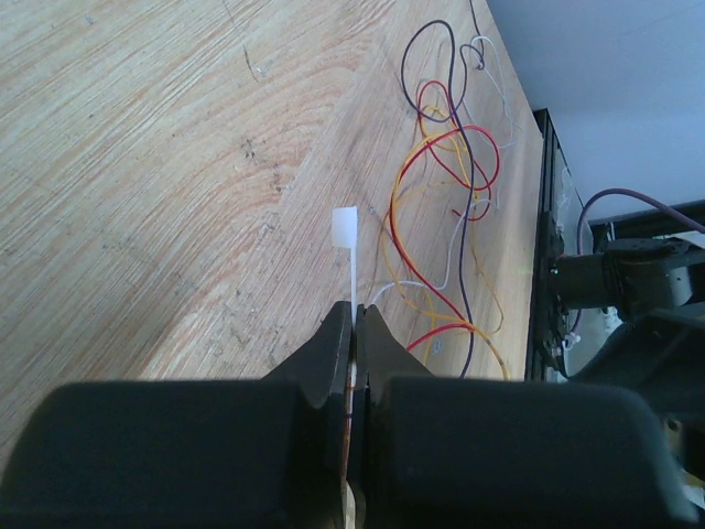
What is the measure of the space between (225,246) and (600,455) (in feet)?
0.53

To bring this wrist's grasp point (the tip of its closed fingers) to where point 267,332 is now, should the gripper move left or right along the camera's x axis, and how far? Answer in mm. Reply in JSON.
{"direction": "left", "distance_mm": 31}

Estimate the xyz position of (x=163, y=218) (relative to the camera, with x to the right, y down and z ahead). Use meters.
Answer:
(-0.069, -0.017, 0.156)

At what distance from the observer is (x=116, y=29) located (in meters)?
0.15

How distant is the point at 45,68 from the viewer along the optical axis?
133mm

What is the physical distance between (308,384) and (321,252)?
145 mm

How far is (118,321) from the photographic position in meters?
0.14

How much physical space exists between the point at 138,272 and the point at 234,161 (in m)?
0.07

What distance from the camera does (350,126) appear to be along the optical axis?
0.26 m

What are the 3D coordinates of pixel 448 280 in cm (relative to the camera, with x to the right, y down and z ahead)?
(7.3, 1.1, 32.9)

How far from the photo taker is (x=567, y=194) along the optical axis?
69.8 centimetres

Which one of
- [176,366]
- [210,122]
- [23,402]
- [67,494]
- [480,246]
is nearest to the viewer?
[67,494]

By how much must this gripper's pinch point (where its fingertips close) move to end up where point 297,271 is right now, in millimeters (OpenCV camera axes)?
(-20, -15, 56)

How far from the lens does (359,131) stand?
26.4 centimetres

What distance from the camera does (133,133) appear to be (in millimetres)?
152

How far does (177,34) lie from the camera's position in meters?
0.17

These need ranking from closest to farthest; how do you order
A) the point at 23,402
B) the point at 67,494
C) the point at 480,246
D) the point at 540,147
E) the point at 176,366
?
the point at 67,494 < the point at 23,402 < the point at 176,366 < the point at 480,246 < the point at 540,147

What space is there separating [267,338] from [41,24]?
133 millimetres

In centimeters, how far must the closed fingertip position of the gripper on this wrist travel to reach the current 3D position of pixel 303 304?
5.8

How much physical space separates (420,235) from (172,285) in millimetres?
188

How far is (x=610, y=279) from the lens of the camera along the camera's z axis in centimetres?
47.0

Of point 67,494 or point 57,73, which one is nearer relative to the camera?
point 67,494

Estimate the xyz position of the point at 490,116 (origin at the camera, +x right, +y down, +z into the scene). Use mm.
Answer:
(148, -161, 462)

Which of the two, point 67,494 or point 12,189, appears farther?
point 12,189

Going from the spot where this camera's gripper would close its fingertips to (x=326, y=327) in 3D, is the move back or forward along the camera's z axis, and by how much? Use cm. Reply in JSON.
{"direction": "back", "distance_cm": 3.5}

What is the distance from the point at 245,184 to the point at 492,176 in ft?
1.05
